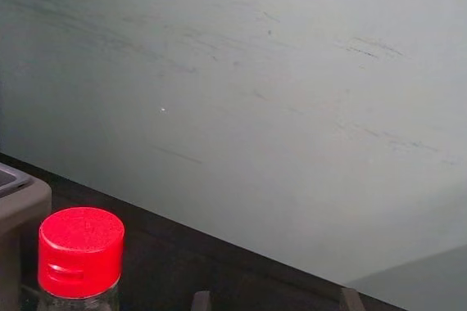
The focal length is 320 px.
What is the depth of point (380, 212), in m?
0.660
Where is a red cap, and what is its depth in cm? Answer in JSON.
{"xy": [82, 237], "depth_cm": 11.2}
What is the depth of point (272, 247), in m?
0.756
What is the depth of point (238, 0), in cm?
57.0
